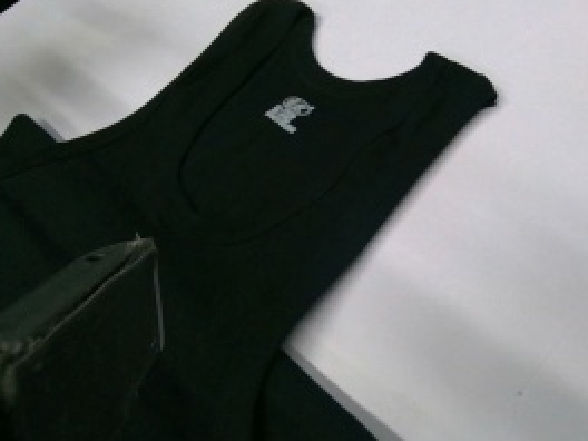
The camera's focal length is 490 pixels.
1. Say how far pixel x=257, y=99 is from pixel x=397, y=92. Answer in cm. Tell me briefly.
approx 9.3 cm
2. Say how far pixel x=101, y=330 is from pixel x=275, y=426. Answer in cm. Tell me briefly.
approx 14.9 cm
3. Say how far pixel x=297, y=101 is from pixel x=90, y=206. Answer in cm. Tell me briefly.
approx 14.6 cm
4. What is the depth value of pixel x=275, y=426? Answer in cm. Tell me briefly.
Pixel x=275, y=426 sits about 20.3 cm away.
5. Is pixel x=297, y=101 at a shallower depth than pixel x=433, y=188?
No
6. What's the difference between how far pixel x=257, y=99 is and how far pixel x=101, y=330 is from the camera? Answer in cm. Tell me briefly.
Something like 24.7 cm.
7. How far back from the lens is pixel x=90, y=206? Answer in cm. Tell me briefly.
Somewhere near 31.9 cm.
